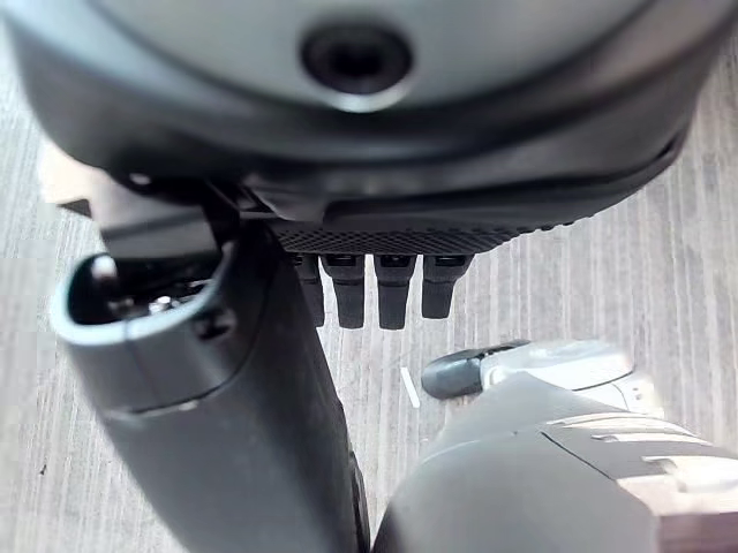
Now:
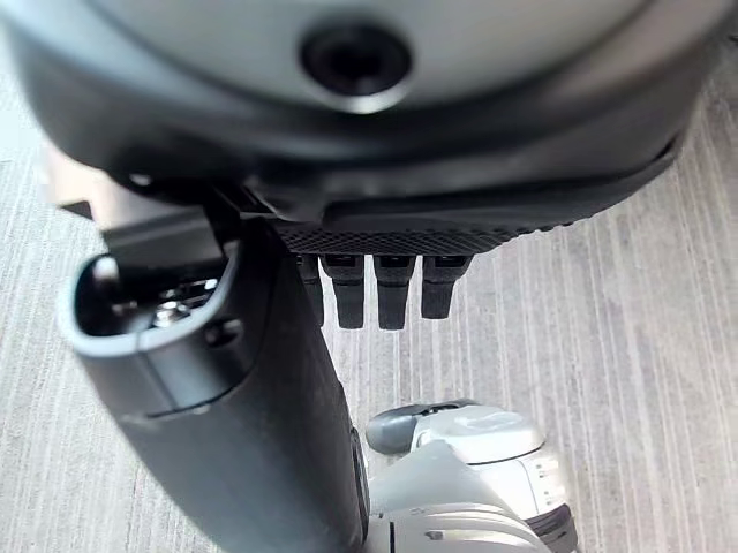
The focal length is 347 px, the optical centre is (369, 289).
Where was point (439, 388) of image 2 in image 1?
[495, 335]
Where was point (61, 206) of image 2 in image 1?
on the gripper
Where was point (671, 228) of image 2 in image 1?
out of view
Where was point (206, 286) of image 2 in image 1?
moved
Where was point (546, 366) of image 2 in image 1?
[612, 316]
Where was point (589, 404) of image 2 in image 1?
[657, 355]
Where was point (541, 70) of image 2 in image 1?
on the gripper
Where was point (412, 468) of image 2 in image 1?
[518, 383]
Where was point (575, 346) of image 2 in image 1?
[647, 295]
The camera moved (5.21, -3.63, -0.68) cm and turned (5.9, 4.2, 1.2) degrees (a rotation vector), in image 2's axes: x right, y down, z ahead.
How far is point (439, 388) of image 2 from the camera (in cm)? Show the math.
Same point in image 1: (495, 335)
Lens distortion: small
With the camera's turn undone = (495, 335) rotated by (-5.9, -4.2, -1.2) degrees = (470, 368)
Shift in x = 470 - 439 = 31 px
Pixels from centre = 470 - 369 = 101 px
Depth = (focal length · move right - pixels from centre · move ahead) / shift = (347 · 5.21 - 101 · (-0.68)) / 31 = (1807.87 - (-68.68)) / 31 = 1876.55 / 31 = 60.5 cm
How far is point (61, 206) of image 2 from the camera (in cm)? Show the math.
Same point in image 1: it moves with the camera, so can't triangulate
Estimated depth ≈ 5.4 cm
